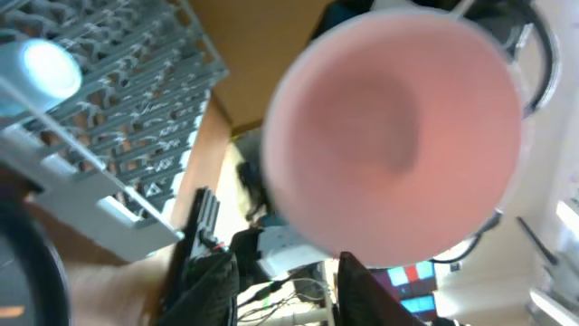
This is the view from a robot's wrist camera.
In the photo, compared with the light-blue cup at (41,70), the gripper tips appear lower.
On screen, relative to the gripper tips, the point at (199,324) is lower.
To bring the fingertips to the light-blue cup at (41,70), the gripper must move 9.0 in left, 1.2 in up and 8.2 in forward.
